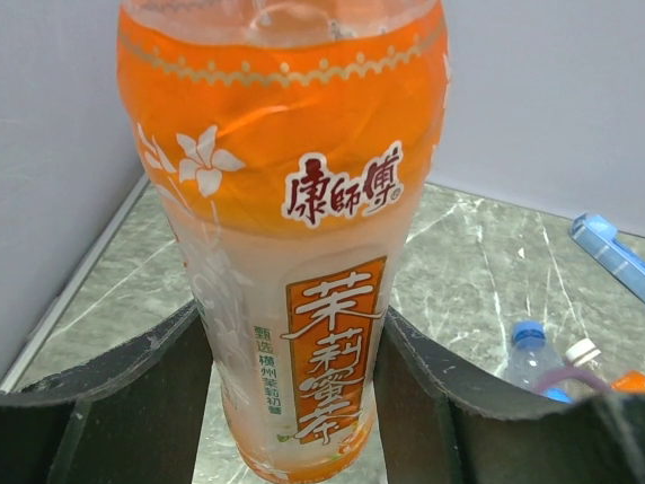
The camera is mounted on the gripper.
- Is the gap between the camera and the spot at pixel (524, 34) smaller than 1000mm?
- yes
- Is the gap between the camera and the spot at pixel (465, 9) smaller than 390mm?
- no
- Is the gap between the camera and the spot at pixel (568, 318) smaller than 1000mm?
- yes
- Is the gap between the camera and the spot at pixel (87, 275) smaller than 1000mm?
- yes
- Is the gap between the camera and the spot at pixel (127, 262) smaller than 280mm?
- no
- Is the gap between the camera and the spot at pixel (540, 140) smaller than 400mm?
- no
